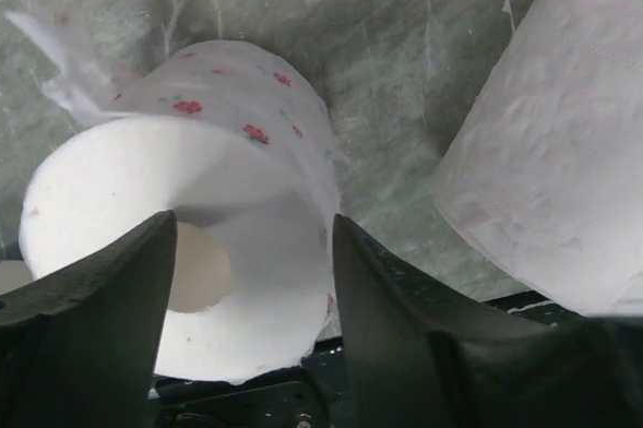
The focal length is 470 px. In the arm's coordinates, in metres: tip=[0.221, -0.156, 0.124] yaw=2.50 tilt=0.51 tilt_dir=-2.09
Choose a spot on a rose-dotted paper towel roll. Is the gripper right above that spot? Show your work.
Rose-dotted paper towel roll: at (584, 188)
Going straight down, the gripper lands at: (253, 224)
Error right in the image ≈ 0.110 m
Error up in the image ≈ 0.008 m
Image right, in the arm's axes = (cos(yaw), sin(yaw)) = (cos(2.50), sin(2.50)) = (-0.801, 0.598)
Image up, in the arm's axes = (-sin(yaw), cos(yaw)) = (-0.598, -0.801)
Move = error right · image right + error up · image up = 0.110 · (-0.801, 0.598) + 0.008 · (-0.598, -0.801) = (-0.093, 0.059) m
Target = tip + move = (0.221, -0.156) + (-0.093, 0.059) = (0.128, -0.097) m
Distance to move = √((-0.093)² + 0.059²) = 0.110 m
Lined up (within 0.02 m)? 0.110 ≥ 0.02, so no
